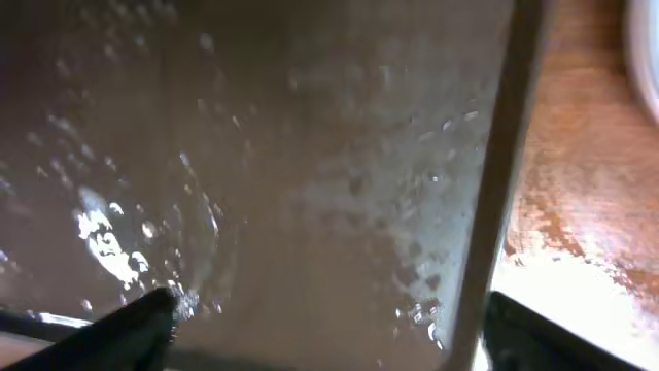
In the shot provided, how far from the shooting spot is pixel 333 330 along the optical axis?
22.6 centimetres

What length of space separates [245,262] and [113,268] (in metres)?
0.11

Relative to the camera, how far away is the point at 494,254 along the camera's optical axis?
0.640ft

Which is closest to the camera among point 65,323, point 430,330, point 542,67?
point 542,67

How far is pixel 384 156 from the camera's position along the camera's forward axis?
0.640 feet

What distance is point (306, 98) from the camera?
0.20 m

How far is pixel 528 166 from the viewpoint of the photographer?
18.3 centimetres

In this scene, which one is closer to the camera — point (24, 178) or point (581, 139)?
point (581, 139)

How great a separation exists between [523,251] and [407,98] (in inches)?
4.40

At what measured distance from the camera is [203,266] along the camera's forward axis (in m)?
0.23

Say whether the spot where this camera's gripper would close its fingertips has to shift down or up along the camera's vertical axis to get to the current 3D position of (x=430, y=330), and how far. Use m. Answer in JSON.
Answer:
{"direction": "down", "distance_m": 0.058}

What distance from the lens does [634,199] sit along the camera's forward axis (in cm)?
17.6

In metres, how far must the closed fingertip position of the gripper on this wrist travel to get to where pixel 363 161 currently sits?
0.12

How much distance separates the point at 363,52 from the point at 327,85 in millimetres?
27

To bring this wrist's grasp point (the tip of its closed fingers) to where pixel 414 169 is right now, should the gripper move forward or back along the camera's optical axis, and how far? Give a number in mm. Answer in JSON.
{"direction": "forward", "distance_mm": 99}

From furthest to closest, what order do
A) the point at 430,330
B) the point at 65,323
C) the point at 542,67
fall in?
1. the point at 65,323
2. the point at 430,330
3. the point at 542,67

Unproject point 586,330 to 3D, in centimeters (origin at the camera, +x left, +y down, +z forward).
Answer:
(-15.4, 8.6, 19.5)

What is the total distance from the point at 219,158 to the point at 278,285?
0.09 meters

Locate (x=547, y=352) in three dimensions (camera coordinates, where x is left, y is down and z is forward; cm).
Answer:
(-4.5, 3.4, 6.7)

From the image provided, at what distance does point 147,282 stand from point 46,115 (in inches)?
5.46

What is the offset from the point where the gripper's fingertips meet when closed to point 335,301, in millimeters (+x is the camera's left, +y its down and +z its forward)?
(-6, 43, 126)

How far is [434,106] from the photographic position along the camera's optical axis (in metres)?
0.18

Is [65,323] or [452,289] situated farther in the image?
[65,323]

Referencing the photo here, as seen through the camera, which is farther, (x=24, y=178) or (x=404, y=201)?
(x=24, y=178)

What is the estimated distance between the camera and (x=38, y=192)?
0.819 ft

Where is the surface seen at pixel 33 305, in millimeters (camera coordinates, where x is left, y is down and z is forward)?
(244, 101, 275)

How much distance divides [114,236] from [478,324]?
0.26 metres
